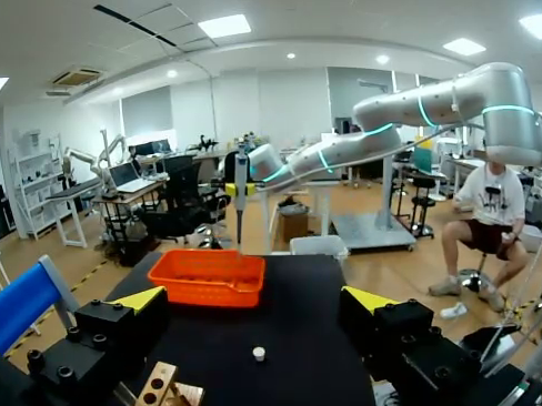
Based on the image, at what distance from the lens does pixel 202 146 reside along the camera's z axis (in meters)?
4.46

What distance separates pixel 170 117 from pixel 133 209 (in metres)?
3.31

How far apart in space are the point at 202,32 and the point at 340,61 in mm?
2864

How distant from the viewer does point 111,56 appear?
2.36m

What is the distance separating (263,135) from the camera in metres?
5.06

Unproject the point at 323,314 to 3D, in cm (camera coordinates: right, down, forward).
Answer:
(12.9, 26.3, 50.6)

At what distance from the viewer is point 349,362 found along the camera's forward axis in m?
0.37

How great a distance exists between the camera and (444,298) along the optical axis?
1325mm

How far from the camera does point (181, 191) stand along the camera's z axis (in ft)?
6.69

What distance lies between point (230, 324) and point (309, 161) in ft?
1.67

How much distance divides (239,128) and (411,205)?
12.485 feet

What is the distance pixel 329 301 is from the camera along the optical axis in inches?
21.55

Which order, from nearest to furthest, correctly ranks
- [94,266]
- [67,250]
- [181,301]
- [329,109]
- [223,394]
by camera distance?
[223,394], [181,301], [94,266], [67,250], [329,109]

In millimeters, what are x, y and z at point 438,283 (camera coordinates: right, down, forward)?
(1398, 653, 1509)

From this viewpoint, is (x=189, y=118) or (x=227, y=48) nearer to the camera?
(x=227, y=48)

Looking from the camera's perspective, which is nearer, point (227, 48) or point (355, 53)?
point (227, 48)

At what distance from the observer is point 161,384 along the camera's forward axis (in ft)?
0.84

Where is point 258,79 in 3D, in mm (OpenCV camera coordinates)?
(-237, -2720, 4671)

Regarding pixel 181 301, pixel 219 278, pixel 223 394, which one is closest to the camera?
pixel 223 394

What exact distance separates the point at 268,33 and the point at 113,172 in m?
2.85

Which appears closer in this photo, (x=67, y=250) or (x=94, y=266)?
(x=94, y=266)

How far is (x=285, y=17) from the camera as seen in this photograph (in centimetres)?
229.4

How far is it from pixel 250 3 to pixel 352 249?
9.229ft
